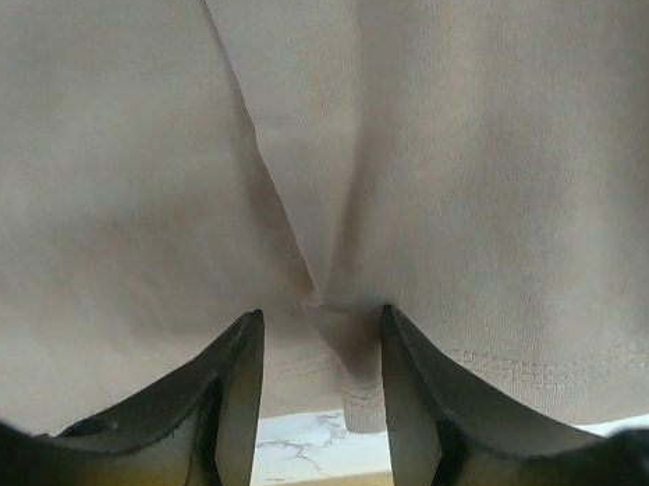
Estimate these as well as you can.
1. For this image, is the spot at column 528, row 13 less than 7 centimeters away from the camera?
No
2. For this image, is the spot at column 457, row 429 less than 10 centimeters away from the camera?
Yes
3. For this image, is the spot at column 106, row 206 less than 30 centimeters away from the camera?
Yes
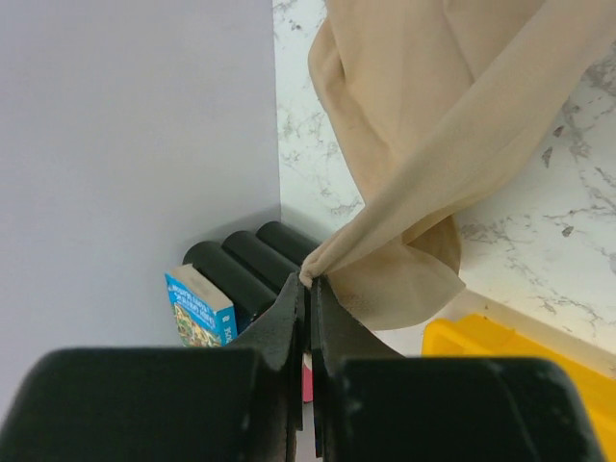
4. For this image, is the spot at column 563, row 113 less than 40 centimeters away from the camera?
Yes
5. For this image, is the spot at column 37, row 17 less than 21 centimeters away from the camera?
No
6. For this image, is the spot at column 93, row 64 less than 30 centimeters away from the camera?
No
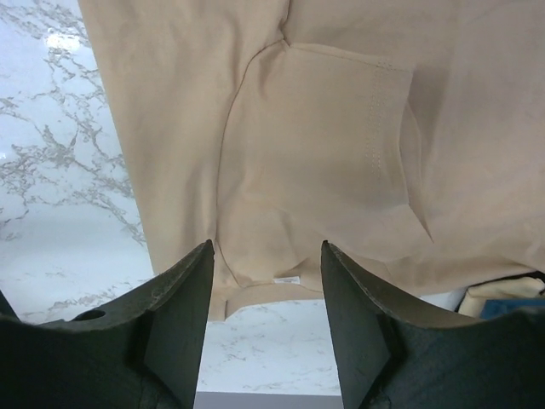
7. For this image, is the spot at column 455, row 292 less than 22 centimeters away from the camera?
No
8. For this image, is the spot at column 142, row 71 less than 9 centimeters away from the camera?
No
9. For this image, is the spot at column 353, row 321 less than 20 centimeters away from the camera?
Yes
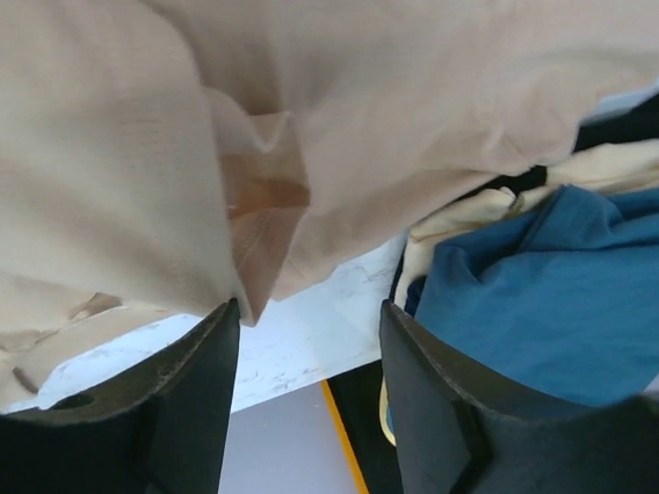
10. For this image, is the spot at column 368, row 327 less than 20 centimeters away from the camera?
No
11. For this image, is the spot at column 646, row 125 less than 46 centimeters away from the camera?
Yes
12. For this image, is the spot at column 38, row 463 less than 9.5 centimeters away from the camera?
Yes
